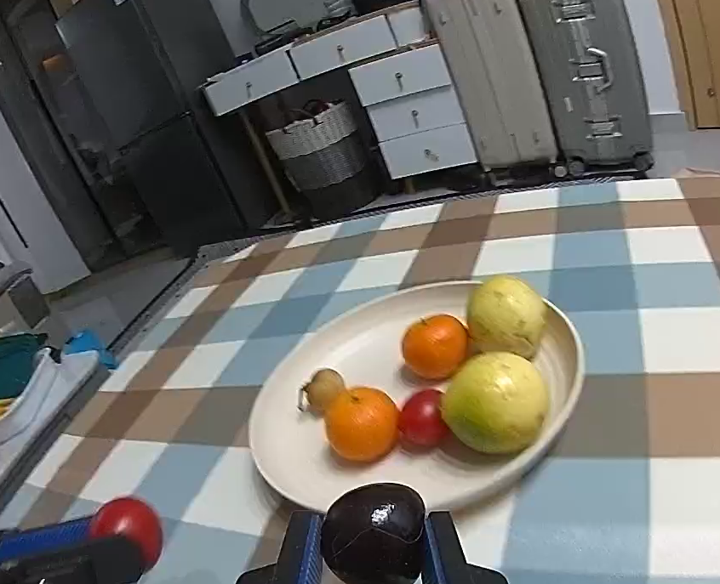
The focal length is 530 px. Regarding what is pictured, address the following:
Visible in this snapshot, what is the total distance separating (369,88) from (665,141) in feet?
3.880

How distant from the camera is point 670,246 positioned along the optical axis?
0.368 m

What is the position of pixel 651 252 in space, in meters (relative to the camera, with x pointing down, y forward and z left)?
(-0.041, 0.369, -0.228)

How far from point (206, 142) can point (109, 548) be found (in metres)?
2.172

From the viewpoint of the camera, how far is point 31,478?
40.2 centimetres

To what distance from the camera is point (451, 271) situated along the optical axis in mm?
444

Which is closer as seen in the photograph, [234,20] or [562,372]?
[562,372]

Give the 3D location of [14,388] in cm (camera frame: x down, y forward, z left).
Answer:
(13.3, 74.2, 59.3)

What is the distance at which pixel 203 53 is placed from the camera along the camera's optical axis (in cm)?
214.4

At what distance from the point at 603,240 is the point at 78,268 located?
3.195 meters

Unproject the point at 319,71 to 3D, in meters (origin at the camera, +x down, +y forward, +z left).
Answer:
(-0.834, 1.834, 0.149)

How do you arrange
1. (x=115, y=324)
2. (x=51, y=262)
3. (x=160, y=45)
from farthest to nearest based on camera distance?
(x=51, y=262) > (x=115, y=324) > (x=160, y=45)

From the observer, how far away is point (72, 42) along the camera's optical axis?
78.10 inches

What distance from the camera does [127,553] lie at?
0.503 ft

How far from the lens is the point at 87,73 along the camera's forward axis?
6.766 ft

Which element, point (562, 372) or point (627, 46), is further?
point (627, 46)

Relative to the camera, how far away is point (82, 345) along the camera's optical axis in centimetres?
129.3

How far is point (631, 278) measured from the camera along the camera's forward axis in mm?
348

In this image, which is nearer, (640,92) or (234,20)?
(640,92)

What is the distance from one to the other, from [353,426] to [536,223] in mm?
306

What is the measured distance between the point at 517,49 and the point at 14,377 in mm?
1675

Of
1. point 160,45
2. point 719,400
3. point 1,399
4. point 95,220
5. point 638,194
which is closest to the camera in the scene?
point 719,400

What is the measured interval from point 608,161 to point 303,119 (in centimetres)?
112.4
